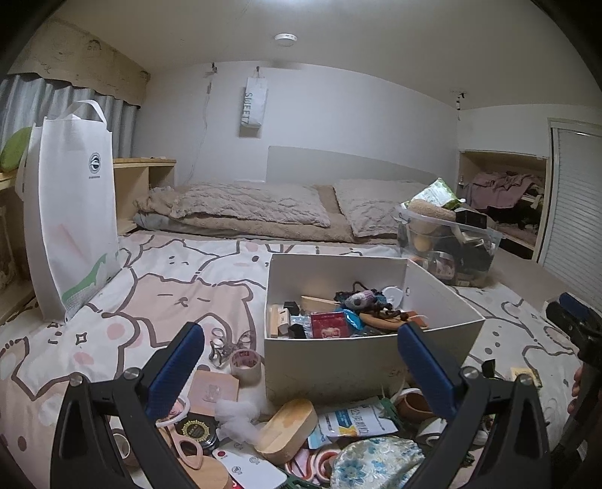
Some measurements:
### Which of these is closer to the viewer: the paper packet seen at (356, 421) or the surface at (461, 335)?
paper packet seen at (356, 421)

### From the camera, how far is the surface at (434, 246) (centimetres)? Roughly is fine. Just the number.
61

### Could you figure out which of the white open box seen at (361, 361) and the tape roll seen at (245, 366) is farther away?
tape roll

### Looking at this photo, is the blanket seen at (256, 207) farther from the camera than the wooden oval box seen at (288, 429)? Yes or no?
Yes

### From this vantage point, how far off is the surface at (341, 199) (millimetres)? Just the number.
1136

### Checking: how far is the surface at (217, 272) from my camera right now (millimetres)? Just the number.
582

